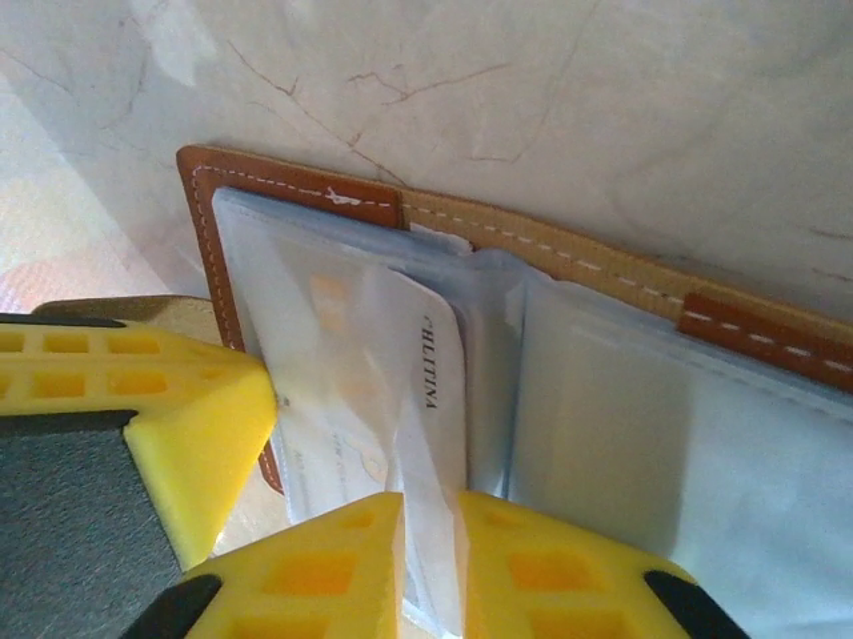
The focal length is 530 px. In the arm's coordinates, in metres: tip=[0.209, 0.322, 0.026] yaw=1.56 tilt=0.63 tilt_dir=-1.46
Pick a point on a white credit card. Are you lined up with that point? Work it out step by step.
White credit card: at (389, 389)
Spot straight below the gripper: (434, 512)
Offset right in the image ≈ -0.009 m
Offset up in the image ≈ 0.024 m
Image right, in the arm's axes = (cos(yaw), sin(yaw)) = (cos(1.56), sin(1.56)) = (0.011, 1.000)
Image up, in the arm's axes = (-sin(yaw), cos(yaw)) = (-1.000, 0.011)
Move = offset right * image right + offset up * image up = -0.009 * (0.011, 1.000) + 0.024 * (-1.000, 0.011) = (-0.024, -0.009) m
Goal = tip + move = (0.209, 0.322) + (-0.024, -0.009) = (0.185, 0.313) m
Distance to move = sqrt((-0.024)^2 + (-0.009)^2) = 0.026 m
Lined up (within 0.02 m)? 0.026 >= 0.02, so no
